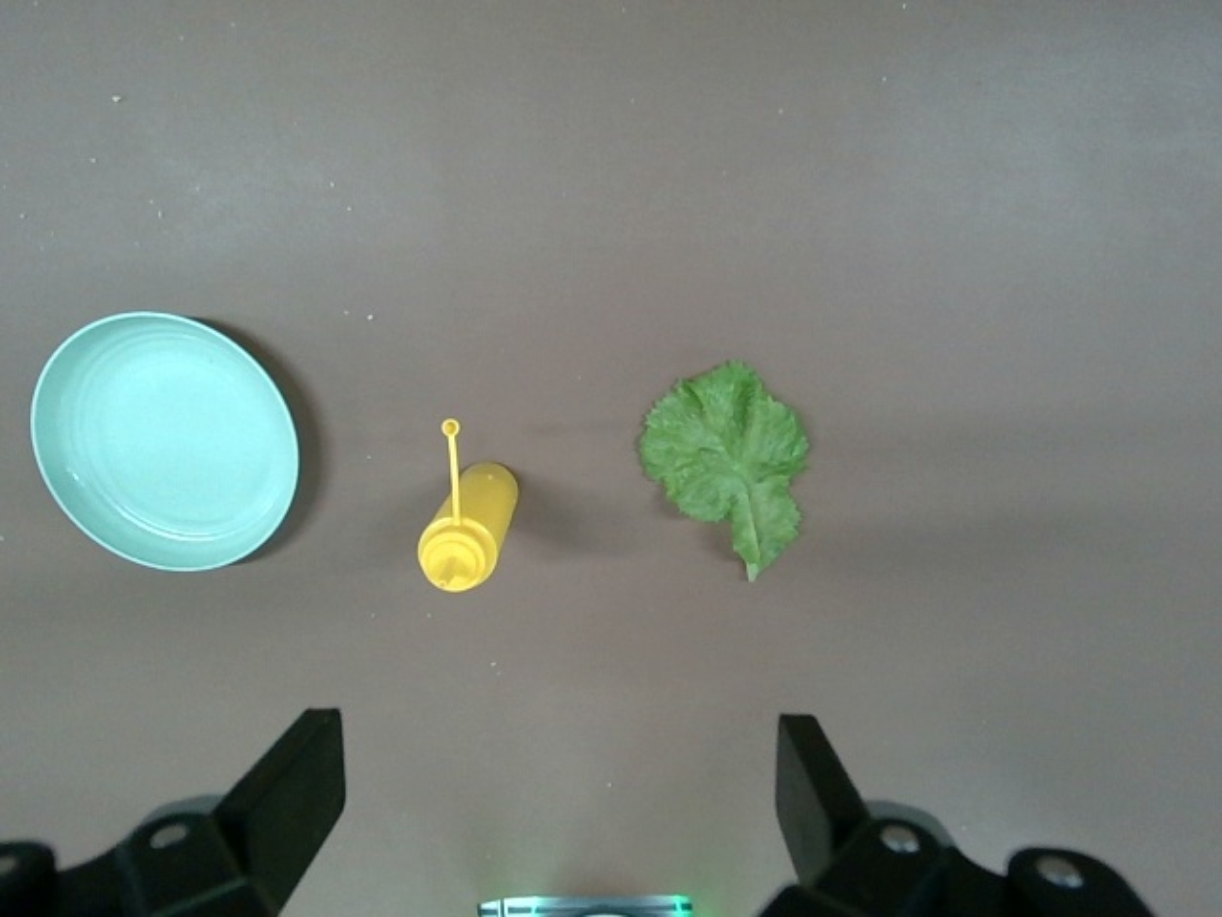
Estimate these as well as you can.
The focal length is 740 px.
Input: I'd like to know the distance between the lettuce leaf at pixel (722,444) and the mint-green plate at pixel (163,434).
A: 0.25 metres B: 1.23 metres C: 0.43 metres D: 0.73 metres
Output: C
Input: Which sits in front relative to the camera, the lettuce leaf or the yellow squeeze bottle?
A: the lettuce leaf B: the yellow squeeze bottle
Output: B
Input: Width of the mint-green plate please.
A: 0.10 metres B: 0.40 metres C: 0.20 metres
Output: C
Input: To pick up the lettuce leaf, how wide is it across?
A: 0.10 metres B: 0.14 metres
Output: B
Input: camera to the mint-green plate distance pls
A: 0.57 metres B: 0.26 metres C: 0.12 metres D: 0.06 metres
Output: A
